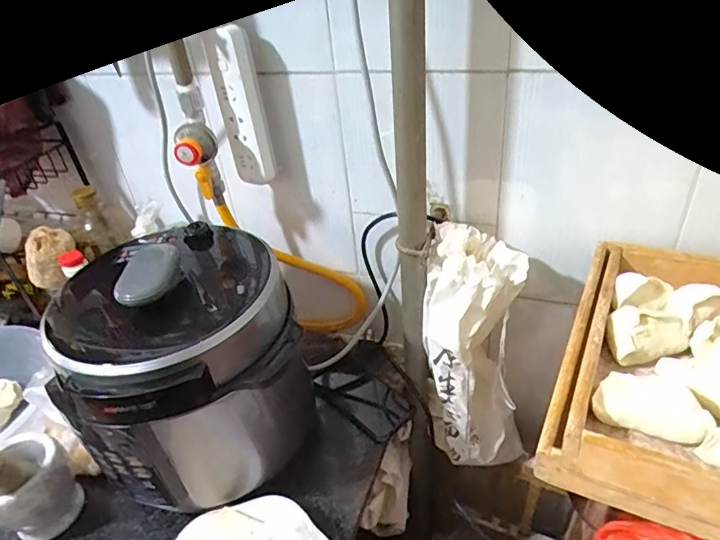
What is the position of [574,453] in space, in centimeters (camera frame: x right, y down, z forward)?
(15.4, 13.2, 35.9)

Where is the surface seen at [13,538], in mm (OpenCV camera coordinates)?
(-433, 336, 625)

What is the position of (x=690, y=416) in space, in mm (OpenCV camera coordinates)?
(247, 110, 374)

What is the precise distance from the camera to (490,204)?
0.626m

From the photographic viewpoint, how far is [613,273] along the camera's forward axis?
0.533m

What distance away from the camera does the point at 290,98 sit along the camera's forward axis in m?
0.638

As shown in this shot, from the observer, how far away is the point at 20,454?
62.3 centimetres

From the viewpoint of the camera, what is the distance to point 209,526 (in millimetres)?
574

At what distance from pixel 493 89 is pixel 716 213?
28.2 cm

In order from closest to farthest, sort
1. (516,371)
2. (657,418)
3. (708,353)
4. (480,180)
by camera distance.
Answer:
(657,418) → (708,353) → (480,180) → (516,371)

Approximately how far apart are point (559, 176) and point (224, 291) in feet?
1.492

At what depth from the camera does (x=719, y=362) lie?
16.37 inches

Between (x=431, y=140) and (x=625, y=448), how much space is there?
0.391 m

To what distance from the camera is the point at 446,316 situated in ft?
1.995

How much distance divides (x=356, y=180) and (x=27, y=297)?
0.569 m

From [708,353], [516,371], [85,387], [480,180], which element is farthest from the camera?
[516,371]

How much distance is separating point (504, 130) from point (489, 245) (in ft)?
0.446

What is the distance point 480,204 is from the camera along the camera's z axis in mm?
631

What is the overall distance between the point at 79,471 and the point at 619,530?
25.60 inches

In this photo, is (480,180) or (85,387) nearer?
(85,387)

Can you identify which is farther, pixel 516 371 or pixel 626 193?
pixel 516 371

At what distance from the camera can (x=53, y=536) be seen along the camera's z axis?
0.637 m

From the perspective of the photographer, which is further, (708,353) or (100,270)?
(100,270)
